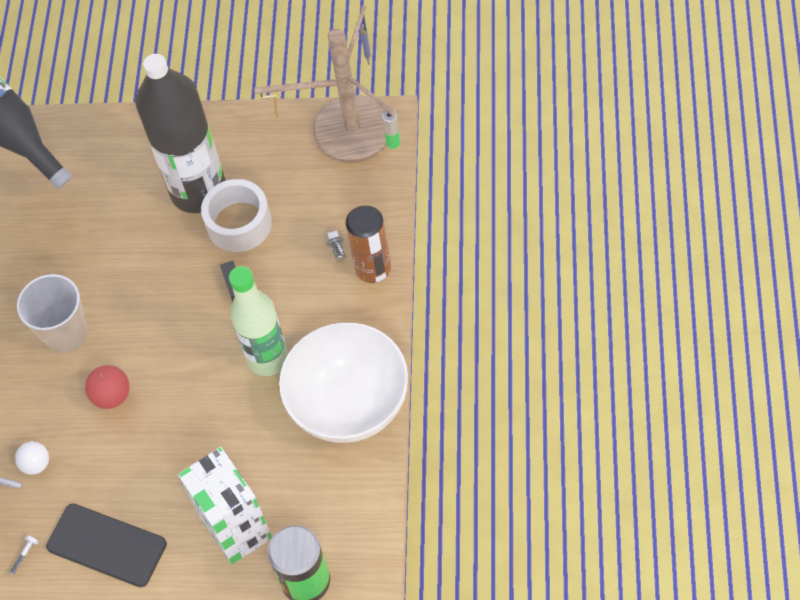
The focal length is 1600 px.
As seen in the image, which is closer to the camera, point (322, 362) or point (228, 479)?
point (228, 479)

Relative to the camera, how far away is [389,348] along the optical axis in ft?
7.267

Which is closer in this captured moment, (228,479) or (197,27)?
(228,479)

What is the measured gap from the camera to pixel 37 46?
11.047 ft

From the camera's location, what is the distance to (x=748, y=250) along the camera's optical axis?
2.993m

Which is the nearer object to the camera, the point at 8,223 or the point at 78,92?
the point at 8,223

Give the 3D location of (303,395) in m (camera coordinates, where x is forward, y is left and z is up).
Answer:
(2.226, 0.134, -0.133)

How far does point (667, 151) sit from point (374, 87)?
1.978 ft

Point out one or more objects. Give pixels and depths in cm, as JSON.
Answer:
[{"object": "box", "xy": [225, 505], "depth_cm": 201.0}]

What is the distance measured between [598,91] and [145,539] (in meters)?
1.477

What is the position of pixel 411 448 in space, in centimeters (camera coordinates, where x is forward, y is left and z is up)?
(285.2, -2.0, -26.4)

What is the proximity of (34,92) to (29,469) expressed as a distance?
1.323 m

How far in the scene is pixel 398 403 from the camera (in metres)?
2.187

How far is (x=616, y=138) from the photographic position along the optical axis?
3139 mm

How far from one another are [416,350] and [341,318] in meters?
0.659

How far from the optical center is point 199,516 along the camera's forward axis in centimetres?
215.3

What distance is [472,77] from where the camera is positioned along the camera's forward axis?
323.8 centimetres

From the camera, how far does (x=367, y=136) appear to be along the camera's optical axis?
7.988 ft
